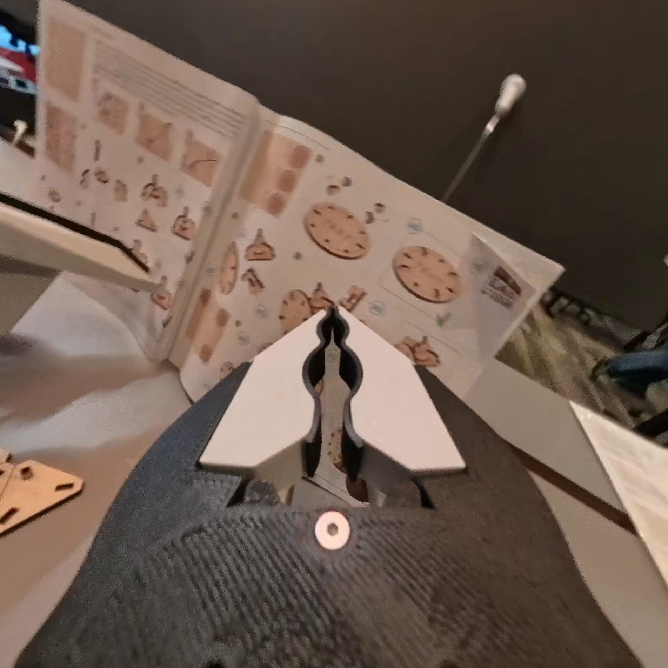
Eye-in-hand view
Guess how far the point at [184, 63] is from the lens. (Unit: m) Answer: about 0.155 m
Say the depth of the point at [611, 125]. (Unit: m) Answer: about 0.147 m
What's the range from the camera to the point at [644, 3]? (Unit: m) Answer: about 0.139 m
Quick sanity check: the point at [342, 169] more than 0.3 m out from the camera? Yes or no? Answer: no
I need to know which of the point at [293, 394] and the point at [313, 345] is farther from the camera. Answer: the point at [313, 345]
